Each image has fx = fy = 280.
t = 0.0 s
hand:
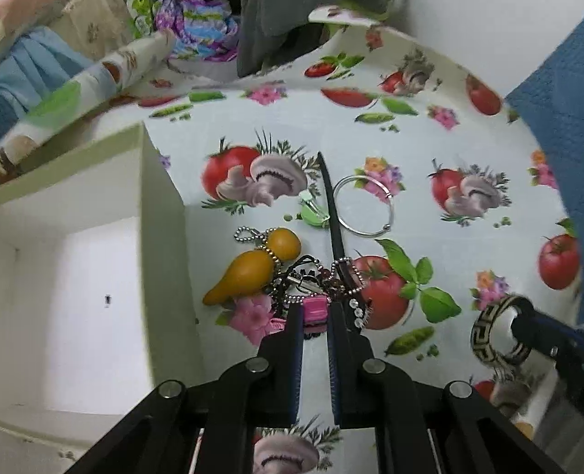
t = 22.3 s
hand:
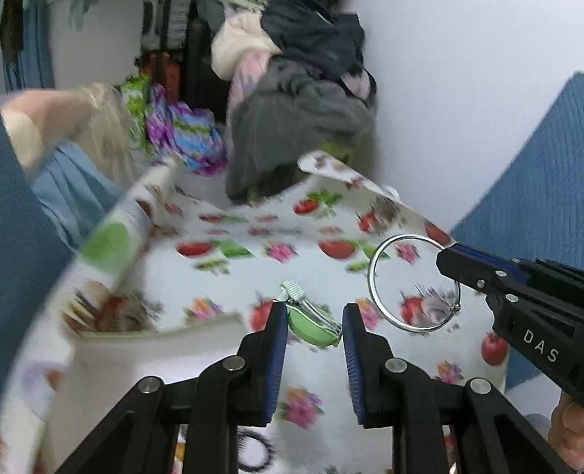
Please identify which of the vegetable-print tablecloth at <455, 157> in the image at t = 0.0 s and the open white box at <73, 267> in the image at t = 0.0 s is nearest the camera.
Comparing how far the vegetable-print tablecloth at <455, 157> in the image at t = 0.0 s and the open white box at <73, 267> in the image at t = 0.0 s are from the camera, the nearer is the open white box.

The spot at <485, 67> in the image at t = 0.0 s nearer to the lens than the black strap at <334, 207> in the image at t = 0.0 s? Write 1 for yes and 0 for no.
0

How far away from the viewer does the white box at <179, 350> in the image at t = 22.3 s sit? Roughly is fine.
The white box at <179, 350> in the image at t = 22.3 s sits 30 centimetres from the camera.

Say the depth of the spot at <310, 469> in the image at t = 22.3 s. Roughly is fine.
The estimated depth of the spot at <310, 469> in the image at t = 22.3 s from the camera is 25 centimetres.

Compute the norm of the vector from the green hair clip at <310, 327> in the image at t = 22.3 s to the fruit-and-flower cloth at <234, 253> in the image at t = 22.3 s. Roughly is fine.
The direct distance between the green hair clip at <310, 327> in the image at t = 22.3 s and the fruit-and-flower cloth at <234, 253> in the image at t = 22.3 s works out to 34 centimetres.

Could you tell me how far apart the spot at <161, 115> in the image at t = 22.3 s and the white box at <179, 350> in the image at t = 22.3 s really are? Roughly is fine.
The segment joining the spot at <161, 115> in the image at t = 22.3 s and the white box at <179, 350> in the image at t = 22.3 s has a length of 121 centimetres.

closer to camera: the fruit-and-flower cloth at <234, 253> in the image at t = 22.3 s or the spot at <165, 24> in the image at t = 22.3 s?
For the fruit-and-flower cloth at <234, 253> in the image at t = 22.3 s versus the spot at <165, 24> in the image at t = 22.3 s, closer to the camera is the fruit-and-flower cloth at <234, 253> in the image at t = 22.3 s.

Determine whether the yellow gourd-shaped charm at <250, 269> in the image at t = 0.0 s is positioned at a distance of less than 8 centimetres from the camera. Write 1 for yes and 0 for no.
0

